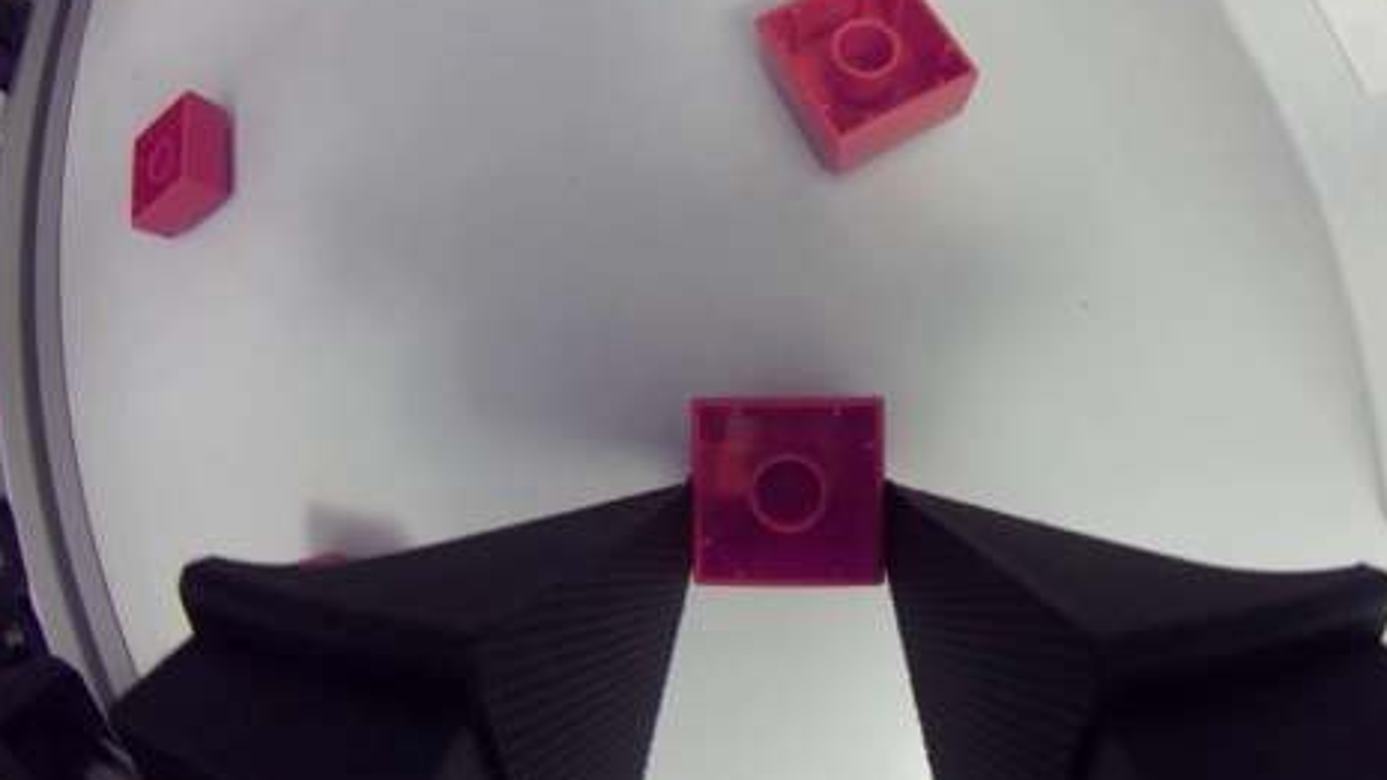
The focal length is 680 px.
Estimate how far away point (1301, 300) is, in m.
0.134
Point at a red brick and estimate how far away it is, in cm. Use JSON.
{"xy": [787, 491], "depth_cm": 10.5}
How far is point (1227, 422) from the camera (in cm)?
13.1
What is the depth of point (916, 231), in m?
0.139
